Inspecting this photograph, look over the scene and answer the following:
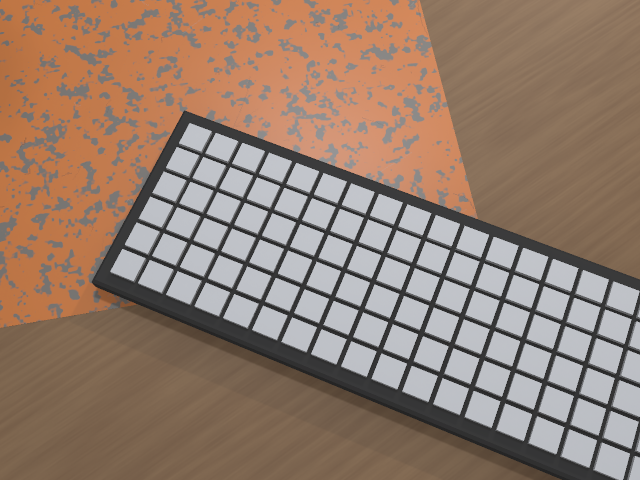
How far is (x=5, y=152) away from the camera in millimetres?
530

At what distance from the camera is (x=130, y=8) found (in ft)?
1.871

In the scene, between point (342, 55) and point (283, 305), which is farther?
point (342, 55)

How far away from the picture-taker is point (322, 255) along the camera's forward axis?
0.485 m

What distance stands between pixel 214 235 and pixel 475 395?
184 mm

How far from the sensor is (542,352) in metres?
0.463

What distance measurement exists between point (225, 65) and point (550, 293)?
26.8cm

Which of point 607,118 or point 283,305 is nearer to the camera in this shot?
point 283,305

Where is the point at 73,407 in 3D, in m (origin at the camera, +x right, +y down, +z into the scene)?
(-0.147, 0.100, 0.470)

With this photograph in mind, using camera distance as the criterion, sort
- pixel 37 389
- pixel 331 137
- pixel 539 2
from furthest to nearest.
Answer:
pixel 539 2 → pixel 331 137 → pixel 37 389

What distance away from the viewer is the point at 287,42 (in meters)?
0.559

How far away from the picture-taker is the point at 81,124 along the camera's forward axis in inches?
21.14

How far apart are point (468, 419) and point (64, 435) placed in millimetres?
236

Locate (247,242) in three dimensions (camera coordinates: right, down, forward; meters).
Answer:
(-0.045, 0.002, 0.488)

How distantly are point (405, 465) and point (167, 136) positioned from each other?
26.3cm

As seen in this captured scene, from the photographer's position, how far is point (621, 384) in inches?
17.95

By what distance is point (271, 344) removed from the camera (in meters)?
0.468
